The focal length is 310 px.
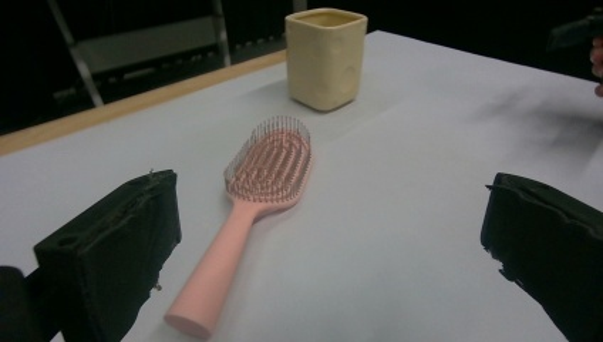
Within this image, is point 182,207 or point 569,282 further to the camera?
point 182,207

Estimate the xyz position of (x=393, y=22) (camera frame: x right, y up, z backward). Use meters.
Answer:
(0.238, 0.387, -0.798)

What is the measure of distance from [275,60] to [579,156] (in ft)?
1.659

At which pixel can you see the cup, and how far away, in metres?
[326, 57], 0.368 metres

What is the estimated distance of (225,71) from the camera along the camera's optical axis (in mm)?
578

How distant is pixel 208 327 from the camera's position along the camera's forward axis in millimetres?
181

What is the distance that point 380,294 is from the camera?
0.719 feet

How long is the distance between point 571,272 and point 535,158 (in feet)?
1.128

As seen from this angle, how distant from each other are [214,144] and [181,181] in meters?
0.068

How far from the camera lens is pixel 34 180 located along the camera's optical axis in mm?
311

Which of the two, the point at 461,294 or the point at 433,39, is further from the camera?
the point at 433,39

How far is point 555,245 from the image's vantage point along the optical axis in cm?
6.8

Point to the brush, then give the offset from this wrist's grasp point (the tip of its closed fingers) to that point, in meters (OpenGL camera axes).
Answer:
(249, 207), offset (-0.052, -0.022, -0.139)

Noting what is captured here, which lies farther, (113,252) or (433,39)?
(433,39)

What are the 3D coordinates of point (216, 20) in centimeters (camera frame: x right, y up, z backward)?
(-48.8, 86.5, -176.6)

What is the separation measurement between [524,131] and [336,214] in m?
0.282

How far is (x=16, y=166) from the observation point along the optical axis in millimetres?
328

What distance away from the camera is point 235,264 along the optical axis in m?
0.214

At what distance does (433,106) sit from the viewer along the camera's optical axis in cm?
43.5
